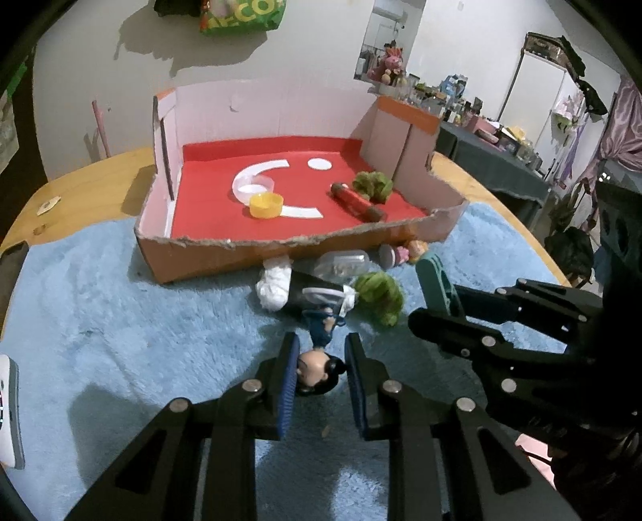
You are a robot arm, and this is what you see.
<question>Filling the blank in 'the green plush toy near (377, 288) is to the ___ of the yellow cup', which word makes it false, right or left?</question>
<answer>left</answer>
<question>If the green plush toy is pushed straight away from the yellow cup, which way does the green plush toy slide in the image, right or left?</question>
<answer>right</answer>
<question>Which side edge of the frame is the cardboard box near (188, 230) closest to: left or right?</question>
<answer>left</answer>
